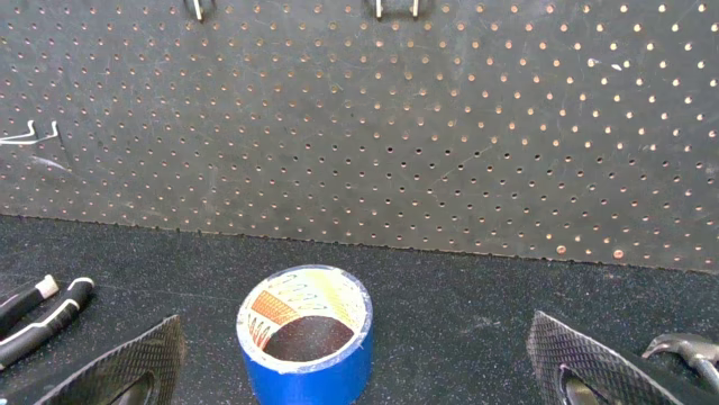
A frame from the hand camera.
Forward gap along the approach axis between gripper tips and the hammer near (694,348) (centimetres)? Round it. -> 11
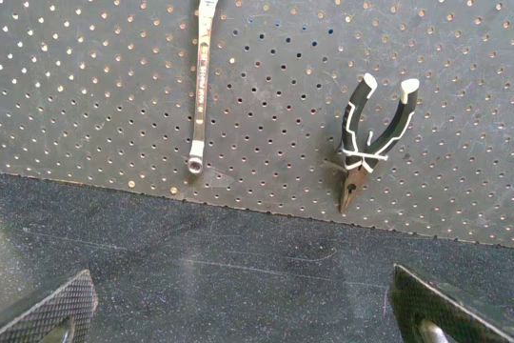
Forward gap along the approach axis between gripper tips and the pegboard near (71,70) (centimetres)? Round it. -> 25
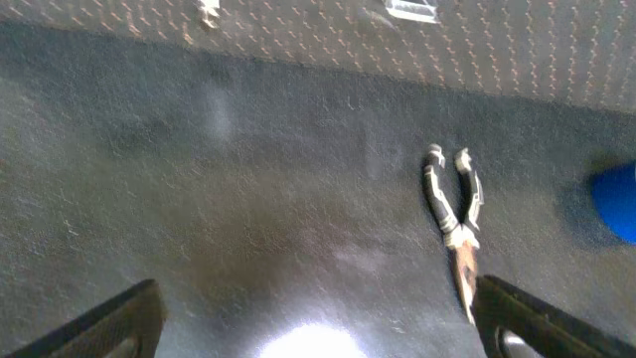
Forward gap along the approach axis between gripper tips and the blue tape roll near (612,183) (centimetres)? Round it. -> 27
